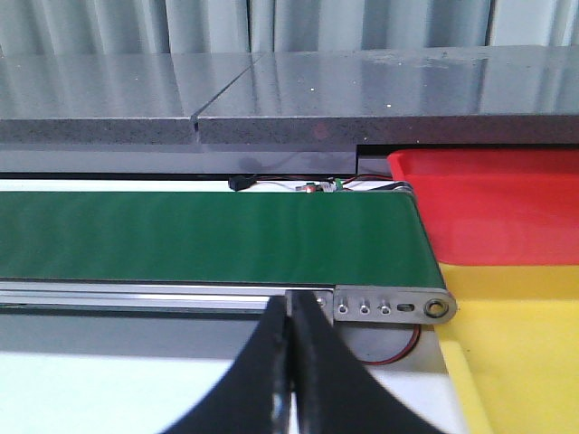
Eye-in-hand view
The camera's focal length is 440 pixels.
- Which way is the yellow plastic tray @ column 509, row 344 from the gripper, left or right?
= right
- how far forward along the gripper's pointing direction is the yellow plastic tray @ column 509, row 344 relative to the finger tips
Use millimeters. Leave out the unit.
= 188
